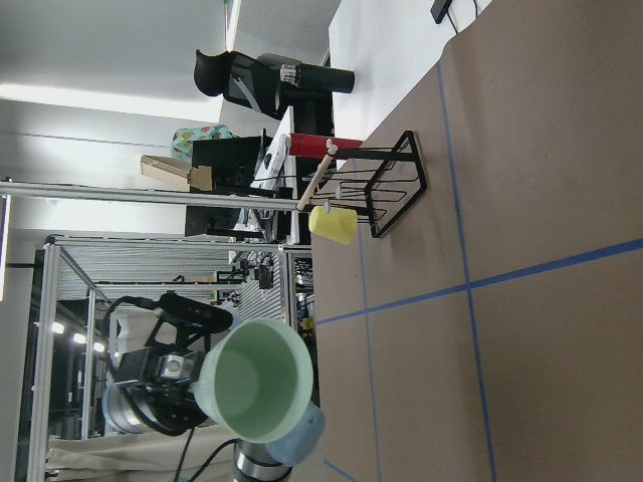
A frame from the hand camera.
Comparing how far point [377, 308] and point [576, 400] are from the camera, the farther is point [377, 308].
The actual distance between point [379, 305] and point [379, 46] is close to eighty-one centimetres.
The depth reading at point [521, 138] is seventy centimetres.
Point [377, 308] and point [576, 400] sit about fifty-eight centimetres from each other.
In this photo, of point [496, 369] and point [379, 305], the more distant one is point [379, 305].
